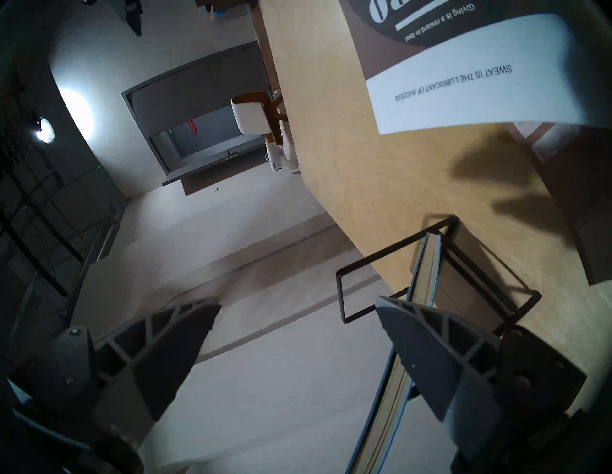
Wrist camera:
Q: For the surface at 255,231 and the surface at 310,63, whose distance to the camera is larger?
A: The surface at 255,231.
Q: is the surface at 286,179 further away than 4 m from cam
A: Nope.
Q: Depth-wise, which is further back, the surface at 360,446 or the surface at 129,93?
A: The surface at 129,93.
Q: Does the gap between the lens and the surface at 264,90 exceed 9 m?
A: Nope.
